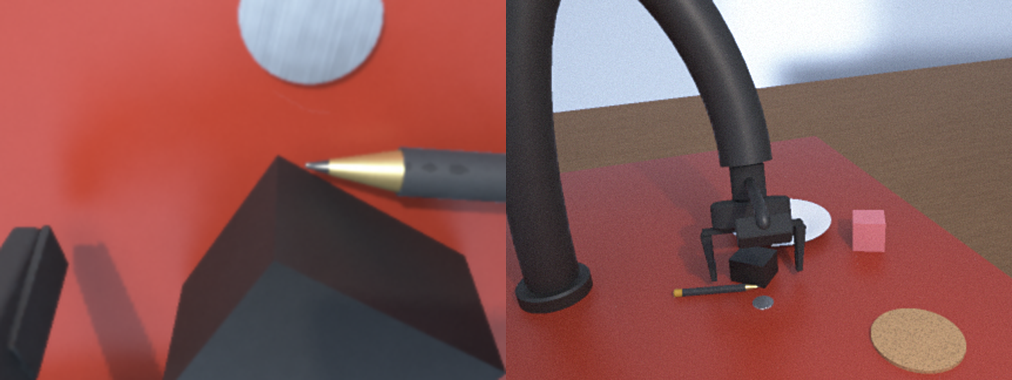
[INFO] the block at (328, 330) observed depth: 4 inches
[INFO] camera depth of the coin at (310, 13): 4 inches
[INFO] Euclidean distance the surface at (155, 229) to the block at (328, 330): 2 inches
[INFO] estimated depth of the surface at (483, 152): 5 inches
[INFO] distance camera to the surface at (503, 215): 5 inches
